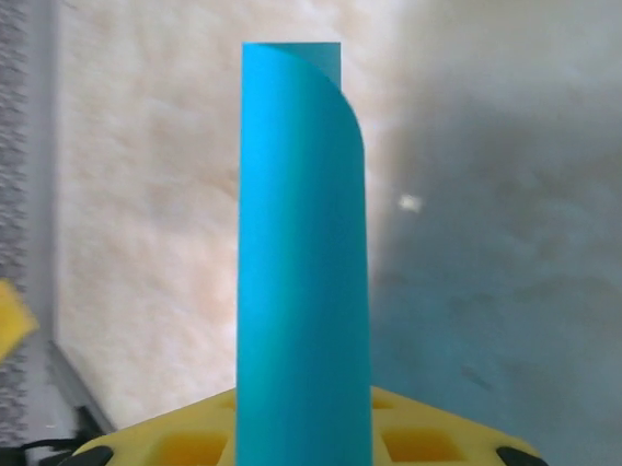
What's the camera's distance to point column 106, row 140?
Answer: About 45.4 centimetres from the camera.
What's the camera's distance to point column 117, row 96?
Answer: About 42.8 centimetres from the camera.
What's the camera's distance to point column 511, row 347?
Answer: About 14.5 centimetres from the camera.
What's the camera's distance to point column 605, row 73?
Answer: About 12.5 centimetres from the camera.
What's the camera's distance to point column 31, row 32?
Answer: About 63.4 centimetres from the camera.
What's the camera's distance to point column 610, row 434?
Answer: About 12.4 centimetres from the camera.
